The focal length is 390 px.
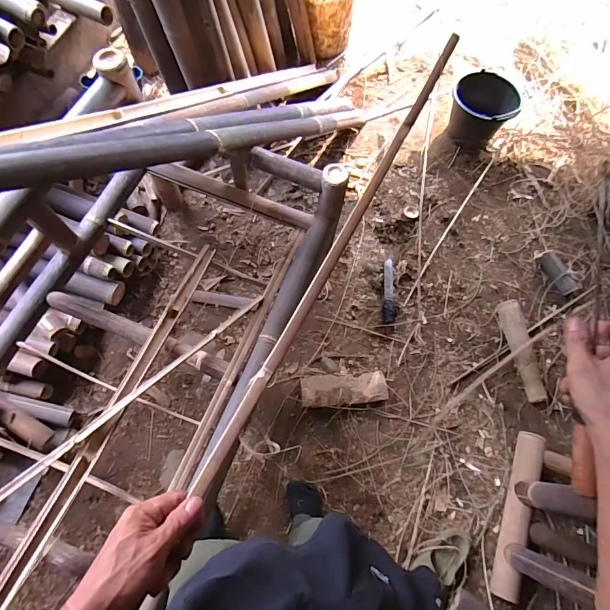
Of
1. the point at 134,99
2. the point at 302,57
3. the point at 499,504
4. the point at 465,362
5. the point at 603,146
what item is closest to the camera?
the point at 134,99

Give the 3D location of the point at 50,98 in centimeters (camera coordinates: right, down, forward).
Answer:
(-100.7, -81.5, 155.5)

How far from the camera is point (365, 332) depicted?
141.8 cm

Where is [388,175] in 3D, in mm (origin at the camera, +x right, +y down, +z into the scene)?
(355, -549, 1663)

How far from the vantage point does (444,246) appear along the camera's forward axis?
1533 millimetres

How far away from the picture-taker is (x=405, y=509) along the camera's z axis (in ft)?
3.988

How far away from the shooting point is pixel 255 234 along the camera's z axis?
5.018ft

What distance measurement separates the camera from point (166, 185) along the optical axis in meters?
1.502

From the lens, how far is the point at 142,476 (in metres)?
1.227

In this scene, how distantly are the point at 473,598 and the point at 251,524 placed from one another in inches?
26.69

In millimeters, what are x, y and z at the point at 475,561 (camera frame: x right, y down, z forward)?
(508, 766, 1174)

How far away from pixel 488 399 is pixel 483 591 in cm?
56.4

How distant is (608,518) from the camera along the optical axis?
34.2 cm

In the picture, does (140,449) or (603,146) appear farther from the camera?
(603,146)

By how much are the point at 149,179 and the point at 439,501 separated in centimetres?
151.8

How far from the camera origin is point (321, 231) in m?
1.123

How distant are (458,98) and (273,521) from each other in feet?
5.530

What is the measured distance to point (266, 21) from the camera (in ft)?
5.078

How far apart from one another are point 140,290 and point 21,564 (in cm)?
86.3

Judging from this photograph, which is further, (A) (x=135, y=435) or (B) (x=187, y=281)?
(A) (x=135, y=435)

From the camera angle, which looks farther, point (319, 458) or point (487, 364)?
point (487, 364)

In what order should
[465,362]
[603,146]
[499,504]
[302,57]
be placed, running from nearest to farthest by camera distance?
[499,504], [465,362], [603,146], [302,57]

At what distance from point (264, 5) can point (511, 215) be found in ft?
4.145
